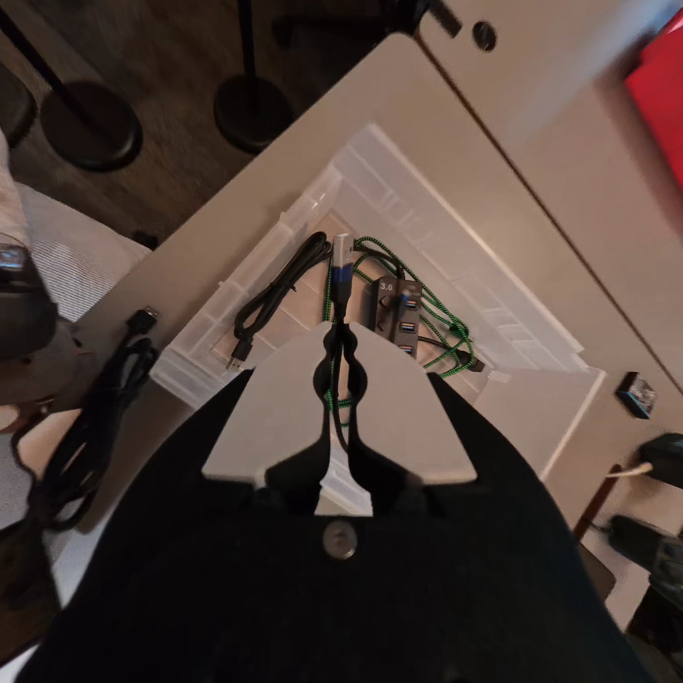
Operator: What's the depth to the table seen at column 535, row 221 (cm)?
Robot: 36.1 centimeters.
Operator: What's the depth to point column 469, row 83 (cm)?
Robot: 33.9 centimeters.
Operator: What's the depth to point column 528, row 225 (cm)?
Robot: 35.9 centimeters.
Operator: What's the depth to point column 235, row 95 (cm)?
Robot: 91.0 centimeters.
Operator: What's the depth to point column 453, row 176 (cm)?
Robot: 32.9 centimeters.
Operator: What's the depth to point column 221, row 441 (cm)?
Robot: 7.2 centimeters.
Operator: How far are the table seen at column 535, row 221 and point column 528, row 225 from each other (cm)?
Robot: 1.3 centimeters.
